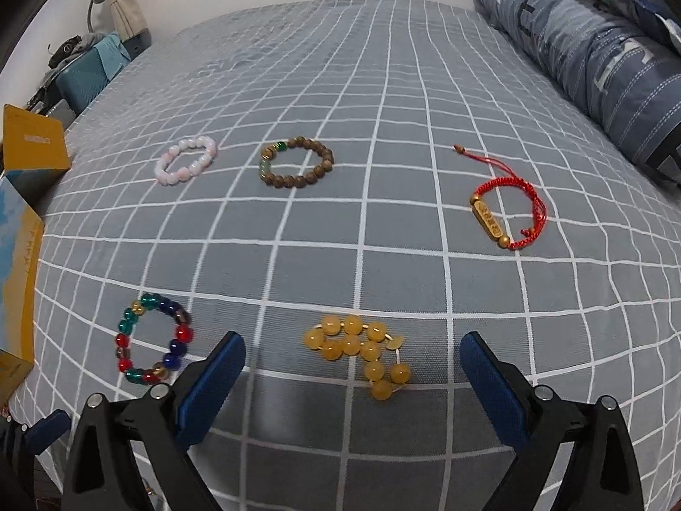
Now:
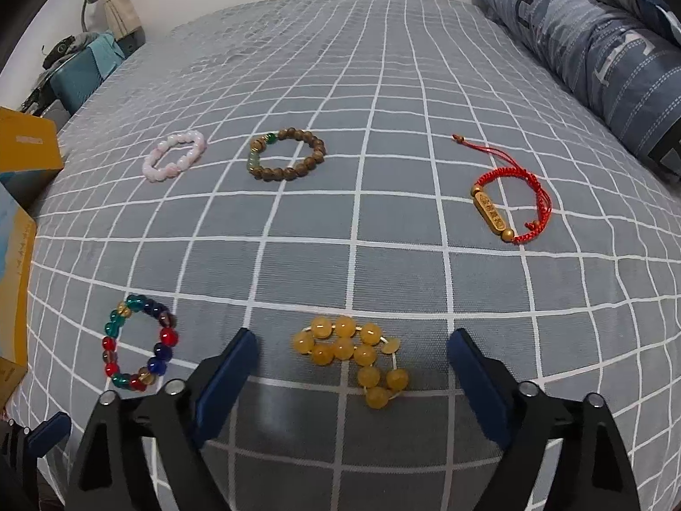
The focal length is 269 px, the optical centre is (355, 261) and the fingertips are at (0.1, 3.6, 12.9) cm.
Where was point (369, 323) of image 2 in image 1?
[375, 321]
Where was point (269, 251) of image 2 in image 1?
[281, 254]
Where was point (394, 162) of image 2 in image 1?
[398, 172]
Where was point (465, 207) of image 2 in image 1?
[464, 215]
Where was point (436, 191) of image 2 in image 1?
[438, 199]
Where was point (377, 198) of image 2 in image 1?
[382, 206]
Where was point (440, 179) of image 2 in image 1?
[441, 188]
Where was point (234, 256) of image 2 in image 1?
[248, 258]
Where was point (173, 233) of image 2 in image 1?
[187, 235]
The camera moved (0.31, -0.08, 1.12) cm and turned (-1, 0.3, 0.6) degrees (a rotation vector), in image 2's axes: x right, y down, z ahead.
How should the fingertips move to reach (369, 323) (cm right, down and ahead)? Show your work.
In image 1: (375, 321)
Lens distortion: small
Without the rotation = (375, 321) rotated by (1, -0.3, -0.6) degrees = (374, 316)
Shift in y = 316 - 323 = -7 px, too small to triangulate
Depth by eye ≈ 12.1 cm
Right of the camera = (x - centre x) * depth / focal length = (369 - 355) * 12.1 / 269 = 0.6 cm
Down from the camera = (y - centre y) * depth / focal length = (323 - 261) * 12.1 / 269 = 2.8 cm
From the fingertips = (right, down, depth) - fingertips = (0.6, 2.8, 12.1) - (0.1, 3.6, 12.9) = (0.5, -0.8, -0.8) cm
Between the fingers? yes
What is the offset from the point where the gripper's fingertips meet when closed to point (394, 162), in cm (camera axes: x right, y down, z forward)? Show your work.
In image 1: (398, 172)
Lens distortion: small
Without the rotation = (398, 172) rotated by (1, -0.3, -0.6) degrees = (396, 166)
Shift in y = 166 - 162 = 4 px, too small to triangulate
Depth by eye ≈ 17.5 cm
Right of the camera ≈ 2.6 cm
Down from the camera ≈ -6.8 cm
From the fingertips = (right, down, depth) - fingertips = (2.6, -6.8, 17.5) - (0.1, 3.6, 12.9) = (2.5, -10.4, 4.6) cm
Between the fingers? no
